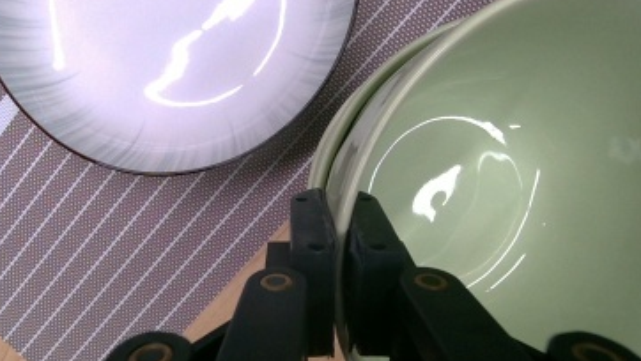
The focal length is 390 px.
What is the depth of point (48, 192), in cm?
21.8
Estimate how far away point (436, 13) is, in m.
0.19
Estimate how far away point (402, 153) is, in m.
0.17
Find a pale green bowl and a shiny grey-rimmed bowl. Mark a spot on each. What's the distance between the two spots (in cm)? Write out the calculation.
Pale green bowl: pixel (519, 165), depth ≈ 17.4 cm
Shiny grey-rimmed bowl: pixel (156, 68), depth ≈ 19.9 cm
Difference in the image plane ≈ 18.2 cm
Depth difference = 19.9 - 17.4 = 2.5 cm
Straight-line distance = sqrt(difference in the image plane^2 + depth difference^2) = sqrt(18.2^2 + 2.5^2) = 18.4 cm
